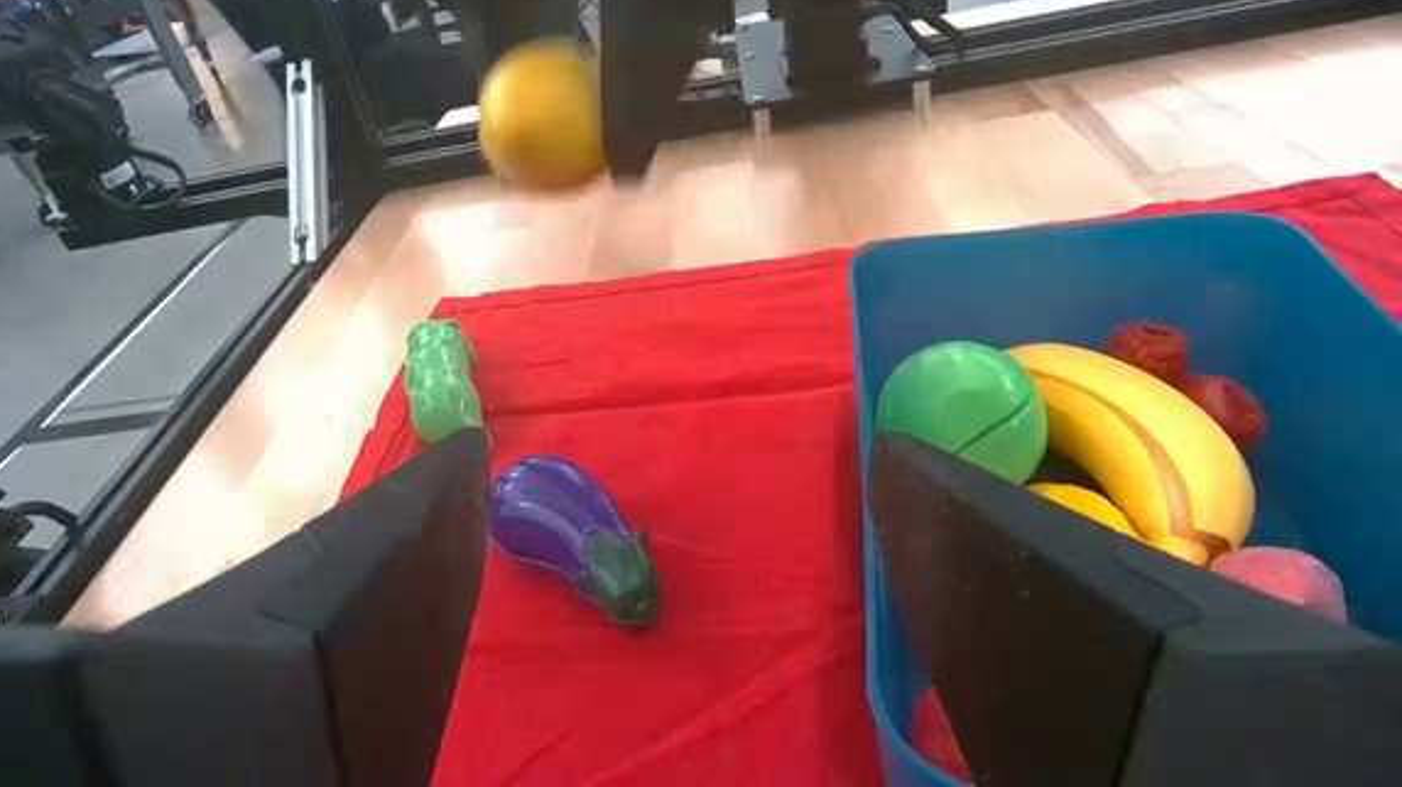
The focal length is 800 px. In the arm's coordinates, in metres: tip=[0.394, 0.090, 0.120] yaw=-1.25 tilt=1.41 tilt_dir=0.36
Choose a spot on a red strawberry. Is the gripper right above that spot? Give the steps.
Red strawberry: pixel (1148, 344)
Going straight down, the gripper lands: below the image
Error right in the image ≈ 0.142 m
Error up in the image ≈ 0.129 m
Image right, in the arm's axes = (cos(yaw), sin(yaw)) = (cos(-1.25), sin(-1.25)) = (0.315, -0.949)
Image up, in the arm's axes = (-sin(yaw), cos(yaw)) = (0.949, 0.315)
Move = error right × image right + error up × image up = 0.142 × (0.315, -0.949) + 0.129 × (0.949, 0.315) = (0.167, -0.094) m
Goal = tip + move = (0.394, 0.090) + (0.167, -0.094) = (0.561, -0.004) m
Length of the move = √(0.167² + (-0.094)²) = 0.192 m
Lined up (within 0.02 m)? 0.192 ≥ 0.02, so no
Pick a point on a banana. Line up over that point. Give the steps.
Banana: pixel (1133, 430)
Going straight down, the gripper lands: below the image
Error right in the image ≈ 0.119 m
Error up in the image ≈ 0.096 m
Image right, in the arm's axes = (cos(yaw), sin(yaw)) = (cos(-1.25), sin(-1.25)) = (0.315, -0.949)
Image up, in the arm's axes = (-sin(yaw), cos(yaw)) = (0.949, 0.315)
Move = error right × image right + error up × image up = 0.119 × (0.315, -0.949) + 0.096 × (0.949, 0.315) = (0.129, -0.083) m
Goal = tip + move = (0.394, 0.090) + (0.129, -0.083) = (0.523, 0.007) m
Length of the move = √(0.129² + (-0.083)²) = 0.153 m
Lined up already (within 0.02 m)? 0.153 ≥ 0.02, so no
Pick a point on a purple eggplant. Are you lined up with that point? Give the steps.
Purple eggplant: pixel (560, 528)
Going straight down, the gripper lands: below the image
Error right in the image ≈ -0.051 m
Error up in the image ≈ 0.103 m
Image right, in the arm's axes = (cos(yaw), sin(yaw)) = (cos(-1.25), sin(-1.25)) = (0.315, -0.949)
Image up, in the arm's axes = (-sin(yaw), cos(yaw)) = (0.949, 0.315)
Move = error right × image right + error up × image up = -0.051 × (0.315, -0.949) + 0.103 × (0.949, 0.315) = (0.082, 0.081) m
Goal = tip + move = (0.394, 0.090) + (0.082, 0.081) = (0.476, 0.171) m
Length of the move = √(0.082² + 0.081²) = 0.115 m
Lined up (within 0.02 m)? 0.115 ≥ 0.02, so no
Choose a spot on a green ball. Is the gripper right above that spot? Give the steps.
Green ball: pixel (957, 395)
Going straight down, the gripper lands: below the image
Error right in the image ≈ 0.074 m
Error up in the image ≈ 0.106 m
Image right, in the arm's axes = (cos(yaw), sin(yaw)) = (cos(-1.25), sin(-1.25)) = (0.315, -0.949)
Image up, in the arm's axes = (-sin(yaw), cos(yaw)) = (0.949, 0.315)
Move = error right × image right + error up × image up = 0.074 × (0.315, -0.949) + 0.106 × (0.949, 0.315) = (0.124, -0.037) m
Goal = tip + move = (0.394, 0.090) + (0.124, -0.037) = (0.518, 0.053) m
Length of the move = √(0.124² + (-0.037)²) = 0.129 m
Lined up (within 0.02 m)? 0.129 ≥ 0.02, so no
